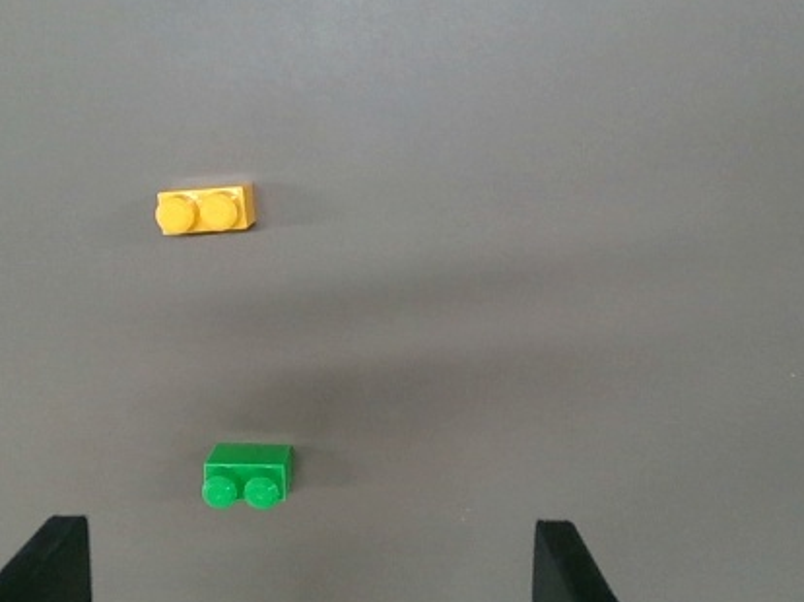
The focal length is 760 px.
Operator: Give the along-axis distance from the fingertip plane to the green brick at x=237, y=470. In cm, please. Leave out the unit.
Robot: 40.2
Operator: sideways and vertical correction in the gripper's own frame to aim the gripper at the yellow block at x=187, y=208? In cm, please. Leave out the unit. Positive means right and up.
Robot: -11.5, 6.0
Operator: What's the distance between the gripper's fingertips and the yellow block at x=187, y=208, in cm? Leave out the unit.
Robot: 39.7
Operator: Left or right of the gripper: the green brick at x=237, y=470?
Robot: left
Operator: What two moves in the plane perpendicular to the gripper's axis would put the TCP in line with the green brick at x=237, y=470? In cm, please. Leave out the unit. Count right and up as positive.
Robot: -8.7, -14.2
